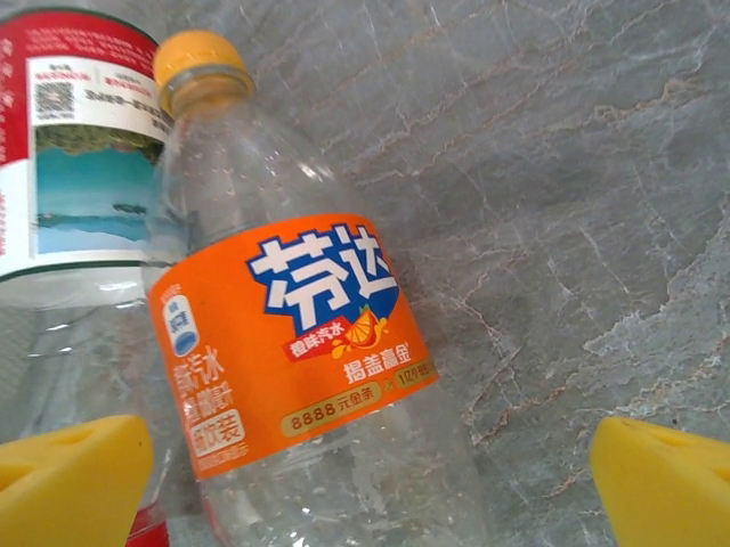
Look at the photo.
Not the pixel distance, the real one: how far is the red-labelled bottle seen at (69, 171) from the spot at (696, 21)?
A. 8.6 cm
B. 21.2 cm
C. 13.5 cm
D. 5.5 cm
B

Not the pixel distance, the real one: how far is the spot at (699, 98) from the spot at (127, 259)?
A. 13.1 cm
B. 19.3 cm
B

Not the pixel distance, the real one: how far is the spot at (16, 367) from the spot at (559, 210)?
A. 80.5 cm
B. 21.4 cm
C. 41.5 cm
B

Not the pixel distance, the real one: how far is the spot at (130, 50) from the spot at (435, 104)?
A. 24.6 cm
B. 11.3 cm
B

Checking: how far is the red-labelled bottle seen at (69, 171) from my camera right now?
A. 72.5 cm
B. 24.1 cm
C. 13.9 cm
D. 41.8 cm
C

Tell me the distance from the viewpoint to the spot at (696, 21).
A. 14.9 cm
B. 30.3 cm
A

